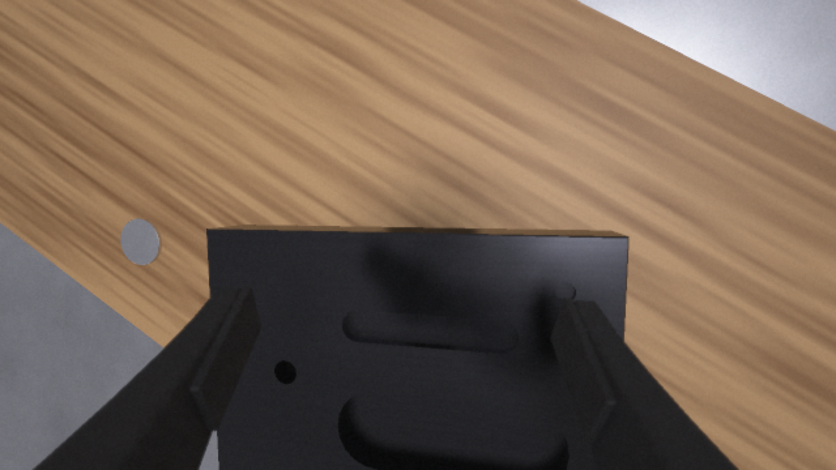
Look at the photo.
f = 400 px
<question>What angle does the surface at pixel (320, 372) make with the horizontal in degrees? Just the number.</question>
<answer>0</answer>
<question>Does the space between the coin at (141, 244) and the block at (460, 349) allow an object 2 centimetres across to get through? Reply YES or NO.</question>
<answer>YES</answer>
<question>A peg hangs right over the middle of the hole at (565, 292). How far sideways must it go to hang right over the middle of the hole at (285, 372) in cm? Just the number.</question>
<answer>10</answer>
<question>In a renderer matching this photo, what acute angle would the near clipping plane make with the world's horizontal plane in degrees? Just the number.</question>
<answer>14</answer>
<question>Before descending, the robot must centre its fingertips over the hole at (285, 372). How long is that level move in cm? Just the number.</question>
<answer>7</answer>
